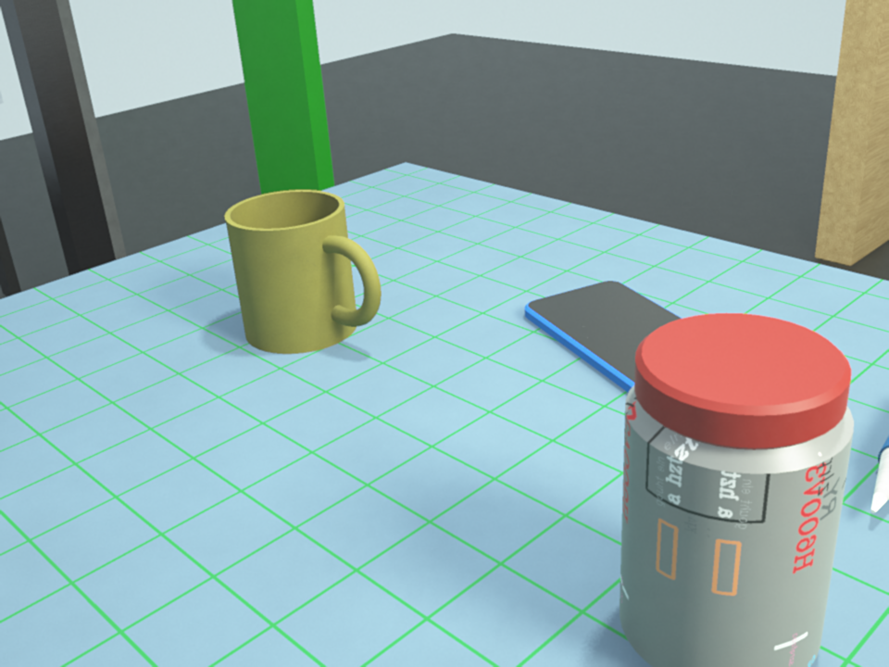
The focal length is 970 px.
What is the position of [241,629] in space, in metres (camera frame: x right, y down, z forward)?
(-0.077, 0.112, 0.367)

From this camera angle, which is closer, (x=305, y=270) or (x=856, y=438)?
(x=856, y=438)

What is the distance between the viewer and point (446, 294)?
63.0 cm

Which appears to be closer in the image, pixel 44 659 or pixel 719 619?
pixel 719 619

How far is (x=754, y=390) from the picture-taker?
281mm

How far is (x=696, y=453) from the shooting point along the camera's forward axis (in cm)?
28.5

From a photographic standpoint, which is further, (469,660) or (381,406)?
(381,406)

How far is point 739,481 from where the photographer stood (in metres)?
0.28

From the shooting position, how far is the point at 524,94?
5.02 metres

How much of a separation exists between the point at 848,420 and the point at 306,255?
0.33 metres

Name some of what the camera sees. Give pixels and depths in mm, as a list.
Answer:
- jar [732,491]: 282 mm

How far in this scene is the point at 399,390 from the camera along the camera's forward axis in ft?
1.71

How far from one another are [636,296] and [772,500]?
1.036ft

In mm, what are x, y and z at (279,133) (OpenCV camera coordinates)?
(-566, -683, 3304)

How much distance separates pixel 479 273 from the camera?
656 mm

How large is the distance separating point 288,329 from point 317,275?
37 millimetres

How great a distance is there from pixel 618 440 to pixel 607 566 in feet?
0.30

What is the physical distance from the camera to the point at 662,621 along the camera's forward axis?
0.32 metres
